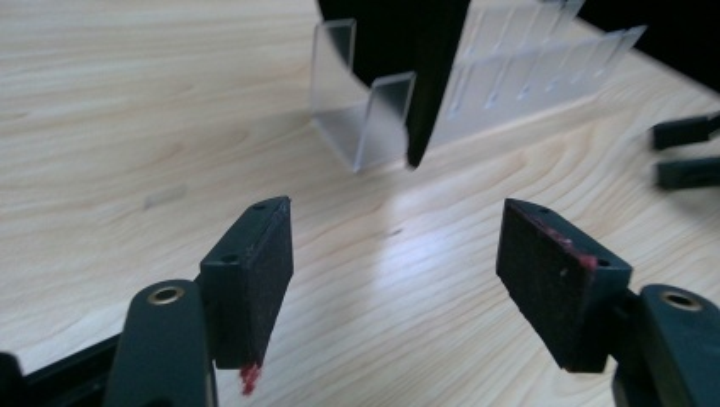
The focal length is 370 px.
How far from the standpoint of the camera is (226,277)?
0.07 metres

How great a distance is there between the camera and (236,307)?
0.07 m

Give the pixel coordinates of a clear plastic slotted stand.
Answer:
(374,119)
